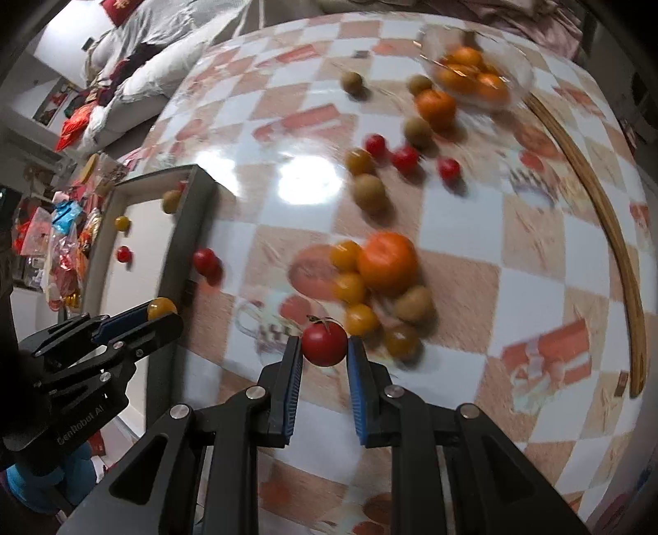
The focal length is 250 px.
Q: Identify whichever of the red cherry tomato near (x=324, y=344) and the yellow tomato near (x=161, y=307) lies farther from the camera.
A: the yellow tomato
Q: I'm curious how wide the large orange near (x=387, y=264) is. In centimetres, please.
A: 3.7 cm
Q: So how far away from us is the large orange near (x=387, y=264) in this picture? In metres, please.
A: 0.143 m
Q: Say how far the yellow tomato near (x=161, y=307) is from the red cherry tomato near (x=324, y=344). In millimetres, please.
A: 114 mm
